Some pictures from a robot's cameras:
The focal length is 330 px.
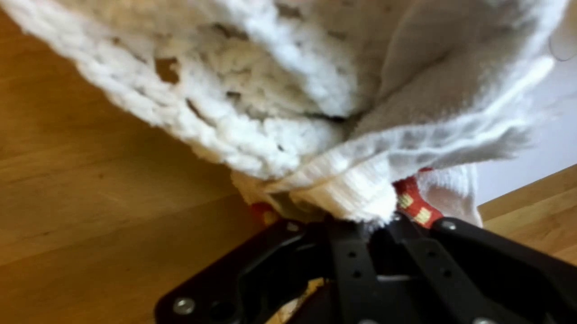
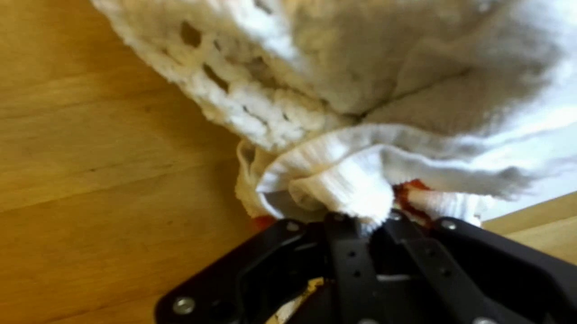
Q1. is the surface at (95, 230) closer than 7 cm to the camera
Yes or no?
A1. no

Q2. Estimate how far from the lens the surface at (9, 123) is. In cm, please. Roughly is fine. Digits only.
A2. 13

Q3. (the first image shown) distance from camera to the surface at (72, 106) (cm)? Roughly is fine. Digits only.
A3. 12

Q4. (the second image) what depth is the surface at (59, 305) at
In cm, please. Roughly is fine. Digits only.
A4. 20

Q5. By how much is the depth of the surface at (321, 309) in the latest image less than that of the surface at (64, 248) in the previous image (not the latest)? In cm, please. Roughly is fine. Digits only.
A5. 7

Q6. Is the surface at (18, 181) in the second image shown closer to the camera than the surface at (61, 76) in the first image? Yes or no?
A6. no

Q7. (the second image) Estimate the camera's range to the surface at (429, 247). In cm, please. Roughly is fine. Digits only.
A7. 10

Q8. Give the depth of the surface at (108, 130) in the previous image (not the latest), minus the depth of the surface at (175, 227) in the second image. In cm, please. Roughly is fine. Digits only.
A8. -5

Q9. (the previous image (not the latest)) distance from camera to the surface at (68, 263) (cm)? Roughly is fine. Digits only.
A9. 16

